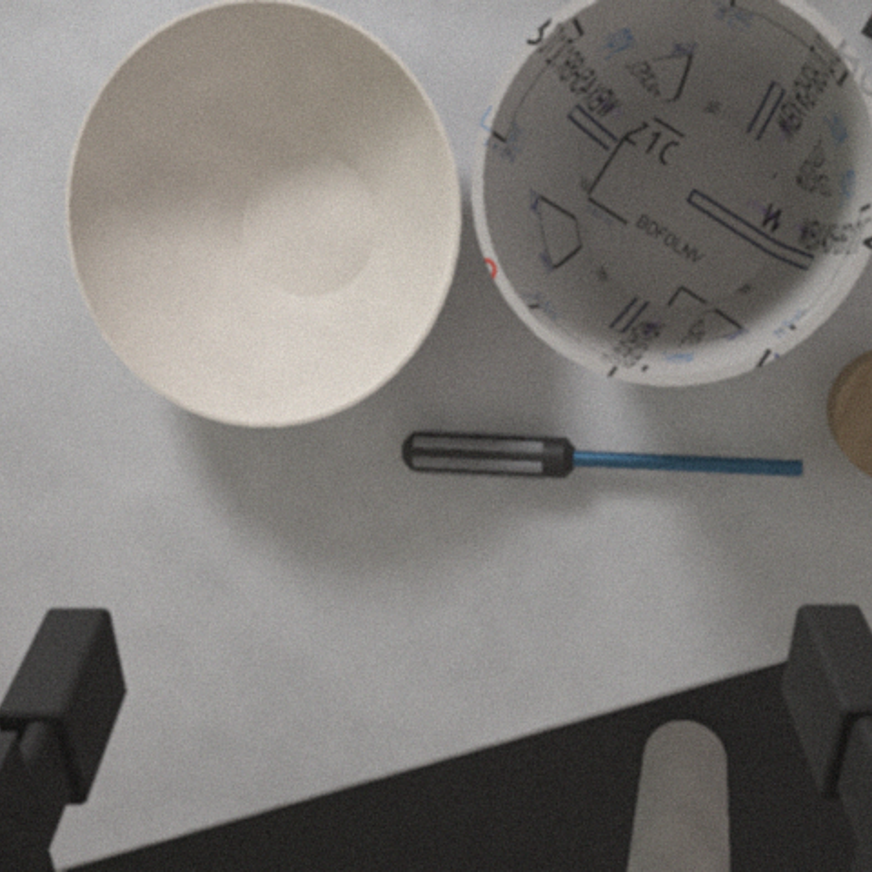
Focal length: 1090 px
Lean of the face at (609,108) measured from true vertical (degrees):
16°
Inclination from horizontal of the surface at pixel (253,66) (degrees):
48°
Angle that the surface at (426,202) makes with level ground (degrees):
46°
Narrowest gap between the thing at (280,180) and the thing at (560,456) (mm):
31 mm
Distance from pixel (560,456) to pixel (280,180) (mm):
137 mm
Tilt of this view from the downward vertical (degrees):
16°
